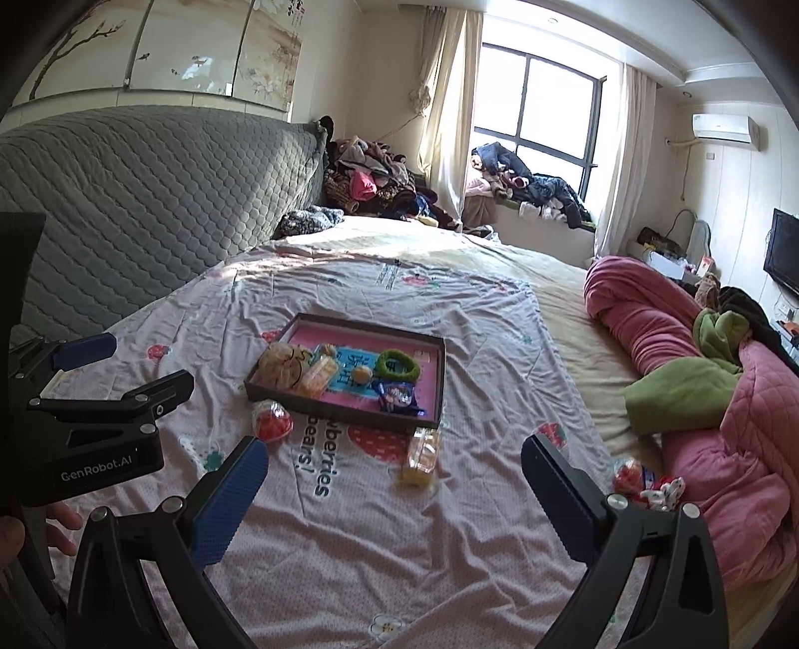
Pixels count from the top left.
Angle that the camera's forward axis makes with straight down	61°
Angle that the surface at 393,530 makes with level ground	0°
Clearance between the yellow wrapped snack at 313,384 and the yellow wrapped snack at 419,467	6.0 inches
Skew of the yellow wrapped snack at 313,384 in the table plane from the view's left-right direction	69°
